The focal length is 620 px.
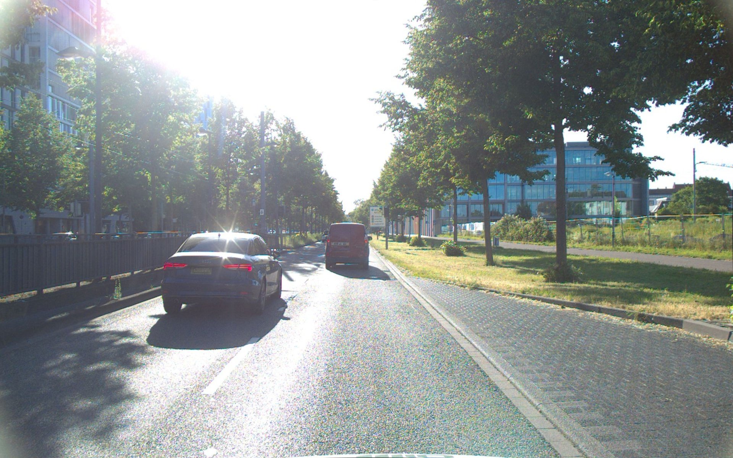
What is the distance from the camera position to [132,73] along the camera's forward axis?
58.4 ft

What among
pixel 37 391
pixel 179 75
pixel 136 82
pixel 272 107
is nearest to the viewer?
pixel 37 391

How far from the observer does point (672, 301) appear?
11.1 metres

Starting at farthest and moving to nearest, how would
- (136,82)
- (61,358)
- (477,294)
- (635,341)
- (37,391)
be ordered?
(136,82)
(477,294)
(635,341)
(61,358)
(37,391)

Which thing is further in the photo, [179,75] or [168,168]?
[168,168]

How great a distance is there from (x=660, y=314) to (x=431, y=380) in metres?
4.71

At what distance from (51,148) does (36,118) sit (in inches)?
112

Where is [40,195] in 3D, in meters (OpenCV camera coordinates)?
(-29.53, -2.48, 54.83)

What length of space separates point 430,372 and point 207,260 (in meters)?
4.43

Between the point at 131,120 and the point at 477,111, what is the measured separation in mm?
9272

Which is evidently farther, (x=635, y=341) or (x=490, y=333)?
(x=490, y=333)

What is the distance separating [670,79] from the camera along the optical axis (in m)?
9.33

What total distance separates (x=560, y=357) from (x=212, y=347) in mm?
4443

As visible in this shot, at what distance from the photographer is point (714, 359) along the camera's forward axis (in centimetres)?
688

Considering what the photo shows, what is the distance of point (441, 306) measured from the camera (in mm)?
12438

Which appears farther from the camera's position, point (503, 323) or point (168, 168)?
point (168, 168)

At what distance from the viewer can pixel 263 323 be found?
34.0ft

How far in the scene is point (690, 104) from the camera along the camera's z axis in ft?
35.1

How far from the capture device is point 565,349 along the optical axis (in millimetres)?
7696

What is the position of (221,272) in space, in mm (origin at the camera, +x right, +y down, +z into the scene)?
(-2384, 709, 9753)

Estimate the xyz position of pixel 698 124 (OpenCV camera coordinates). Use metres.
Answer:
(5.44, -1.59, 10.27)

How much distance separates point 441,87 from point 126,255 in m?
10.2

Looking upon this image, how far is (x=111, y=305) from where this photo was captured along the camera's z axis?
11308 mm
